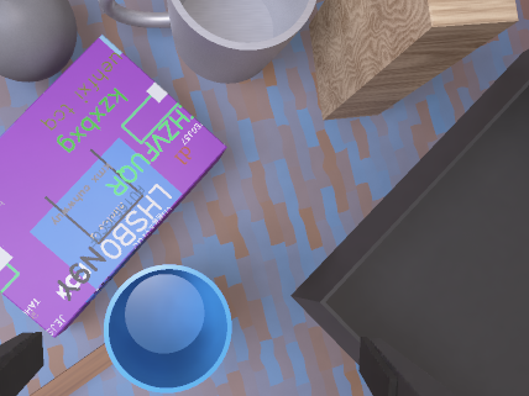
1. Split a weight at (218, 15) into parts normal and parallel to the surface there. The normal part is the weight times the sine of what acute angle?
90 degrees
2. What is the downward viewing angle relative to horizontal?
75 degrees
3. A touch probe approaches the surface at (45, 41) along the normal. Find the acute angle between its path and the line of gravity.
52 degrees
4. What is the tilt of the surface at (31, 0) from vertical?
67 degrees
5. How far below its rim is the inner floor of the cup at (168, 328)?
8.0cm
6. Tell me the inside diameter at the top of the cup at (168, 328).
6.2cm
